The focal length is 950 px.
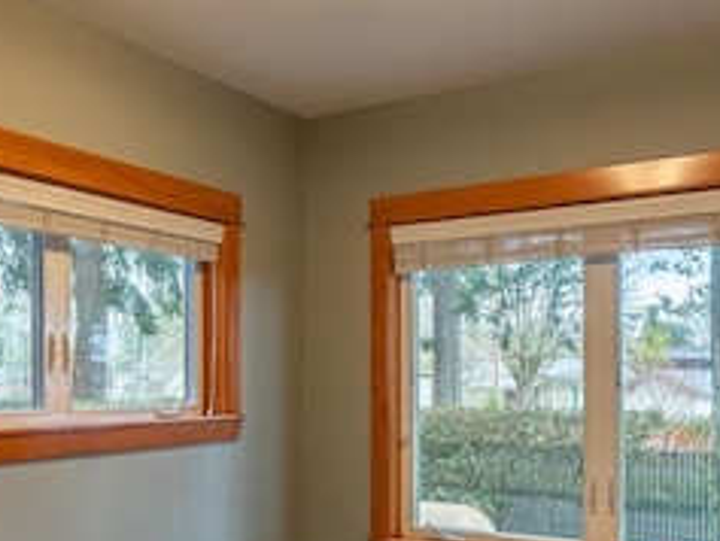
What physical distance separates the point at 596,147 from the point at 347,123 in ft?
3.57

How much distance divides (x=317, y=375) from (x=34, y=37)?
1990 millimetres

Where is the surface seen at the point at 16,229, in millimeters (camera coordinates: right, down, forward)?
(-1090, -131, 2895)

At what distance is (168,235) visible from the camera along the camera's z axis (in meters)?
3.53

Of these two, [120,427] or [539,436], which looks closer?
[120,427]

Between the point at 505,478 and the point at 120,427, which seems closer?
the point at 120,427

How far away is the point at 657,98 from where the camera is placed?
3762 millimetres

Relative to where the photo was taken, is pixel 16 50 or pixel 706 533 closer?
pixel 16 50

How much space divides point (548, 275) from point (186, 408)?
1535mm

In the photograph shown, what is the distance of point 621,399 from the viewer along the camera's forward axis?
12.4 ft

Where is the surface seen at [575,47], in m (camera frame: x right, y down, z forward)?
(0.73, -0.77, 3.67)

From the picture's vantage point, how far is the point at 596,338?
12.6 feet

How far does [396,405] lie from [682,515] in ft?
3.87

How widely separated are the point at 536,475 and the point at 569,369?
0.45m

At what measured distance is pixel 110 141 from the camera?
3.27 m

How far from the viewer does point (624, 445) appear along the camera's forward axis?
3777mm

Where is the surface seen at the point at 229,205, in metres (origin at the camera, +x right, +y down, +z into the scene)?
(-0.54, -0.26, 3.86)

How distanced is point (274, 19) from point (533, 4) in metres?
0.82

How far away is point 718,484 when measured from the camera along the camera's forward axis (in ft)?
11.9

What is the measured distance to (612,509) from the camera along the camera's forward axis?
376 cm

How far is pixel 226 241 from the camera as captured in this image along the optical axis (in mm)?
3870
